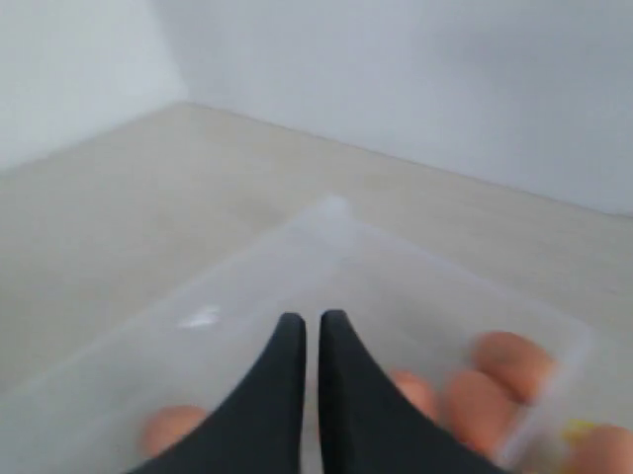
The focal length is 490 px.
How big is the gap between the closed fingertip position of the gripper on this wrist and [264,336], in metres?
0.31

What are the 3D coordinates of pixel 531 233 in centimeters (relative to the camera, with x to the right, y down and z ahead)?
(21.9, 1.8, 49.6)

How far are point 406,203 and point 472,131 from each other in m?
0.11

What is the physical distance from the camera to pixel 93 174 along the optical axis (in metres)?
0.76

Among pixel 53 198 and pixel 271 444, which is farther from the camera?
pixel 53 198

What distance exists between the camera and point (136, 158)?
78.9cm

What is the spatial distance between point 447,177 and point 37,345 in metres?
0.48

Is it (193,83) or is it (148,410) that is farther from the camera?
(193,83)

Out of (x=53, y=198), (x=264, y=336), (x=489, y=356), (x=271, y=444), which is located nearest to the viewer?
(x=271, y=444)

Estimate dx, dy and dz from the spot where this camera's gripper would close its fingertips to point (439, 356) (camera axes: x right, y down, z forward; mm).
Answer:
(96, 76, 254)

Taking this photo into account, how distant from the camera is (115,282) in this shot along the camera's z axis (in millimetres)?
506

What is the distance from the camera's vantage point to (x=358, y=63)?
622mm

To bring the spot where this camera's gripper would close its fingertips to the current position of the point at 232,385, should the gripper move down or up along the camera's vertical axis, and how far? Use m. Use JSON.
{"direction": "down", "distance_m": 0.099}

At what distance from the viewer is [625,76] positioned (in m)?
0.42

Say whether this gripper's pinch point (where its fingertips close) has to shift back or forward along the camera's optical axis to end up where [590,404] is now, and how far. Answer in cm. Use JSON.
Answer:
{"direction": "forward", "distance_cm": 21.1}

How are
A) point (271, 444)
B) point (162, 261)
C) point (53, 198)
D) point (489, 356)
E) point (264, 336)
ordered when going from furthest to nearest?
point (53, 198) > point (162, 261) > point (264, 336) > point (489, 356) > point (271, 444)

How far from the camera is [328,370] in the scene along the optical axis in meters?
0.09

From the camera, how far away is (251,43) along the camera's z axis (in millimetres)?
748

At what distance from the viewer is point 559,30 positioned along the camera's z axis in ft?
1.44

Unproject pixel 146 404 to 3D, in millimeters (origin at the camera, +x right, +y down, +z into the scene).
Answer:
(-128, 143, 374)

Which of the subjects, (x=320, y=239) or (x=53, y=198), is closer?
(x=320, y=239)

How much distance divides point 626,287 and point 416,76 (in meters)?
0.31

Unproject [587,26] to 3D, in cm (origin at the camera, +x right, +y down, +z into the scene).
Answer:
(23.2, -16.3, 42.0)

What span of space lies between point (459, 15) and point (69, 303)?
19.01 inches

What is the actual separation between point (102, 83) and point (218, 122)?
215 millimetres

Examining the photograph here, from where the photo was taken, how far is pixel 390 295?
0.44 m

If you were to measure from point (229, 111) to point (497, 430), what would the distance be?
2.423 feet
